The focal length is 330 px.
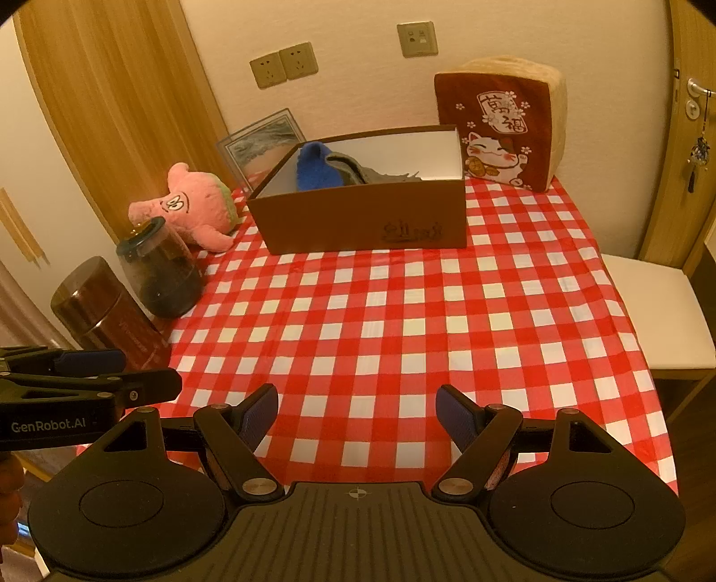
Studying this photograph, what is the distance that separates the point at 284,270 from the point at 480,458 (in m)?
0.515

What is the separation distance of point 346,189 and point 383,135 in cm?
24.1

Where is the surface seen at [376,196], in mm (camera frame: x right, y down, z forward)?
(26, -157, 452)

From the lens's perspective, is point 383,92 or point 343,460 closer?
point 343,460

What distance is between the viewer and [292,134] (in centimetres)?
76.4

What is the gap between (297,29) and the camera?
23.28 inches

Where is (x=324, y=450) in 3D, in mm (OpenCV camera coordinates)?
(-34, 145, 322)

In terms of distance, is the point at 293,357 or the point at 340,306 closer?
the point at 293,357

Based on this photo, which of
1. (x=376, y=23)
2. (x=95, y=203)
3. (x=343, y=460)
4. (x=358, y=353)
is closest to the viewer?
(x=343, y=460)

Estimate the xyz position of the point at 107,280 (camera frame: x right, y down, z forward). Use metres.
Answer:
(-0.331, -0.038, 0.350)

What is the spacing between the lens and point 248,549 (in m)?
0.039

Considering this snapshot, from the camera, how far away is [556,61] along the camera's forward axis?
53.6cm

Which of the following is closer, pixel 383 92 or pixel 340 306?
pixel 340 306

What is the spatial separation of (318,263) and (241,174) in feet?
1.213

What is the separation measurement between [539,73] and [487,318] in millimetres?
454

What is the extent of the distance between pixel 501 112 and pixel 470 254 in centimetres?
28.1

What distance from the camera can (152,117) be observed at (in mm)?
538

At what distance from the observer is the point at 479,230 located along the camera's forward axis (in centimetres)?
50.7

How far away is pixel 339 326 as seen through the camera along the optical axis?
43.9cm

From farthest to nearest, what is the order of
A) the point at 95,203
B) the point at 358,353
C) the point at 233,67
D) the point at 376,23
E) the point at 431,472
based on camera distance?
1. the point at 233,67
2. the point at 376,23
3. the point at 95,203
4. the point at 358,353
5. the point at 431,472

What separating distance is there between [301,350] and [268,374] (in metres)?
0.053

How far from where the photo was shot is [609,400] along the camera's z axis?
27.2cm

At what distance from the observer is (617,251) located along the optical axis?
897 mm
